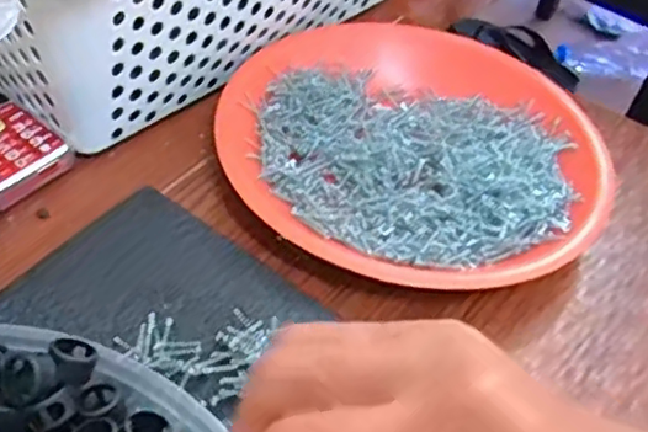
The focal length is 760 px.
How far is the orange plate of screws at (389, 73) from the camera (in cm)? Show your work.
Opposite edges: (221, 93), (607, 222)
True span ≈ 21.4 cm
Span in the image = √((607 − 221)² + (222 − 93)²) = 407 px
Depth = focal length × true span / span in the image = 760 × 21.4 / 407 = 40.0 cm
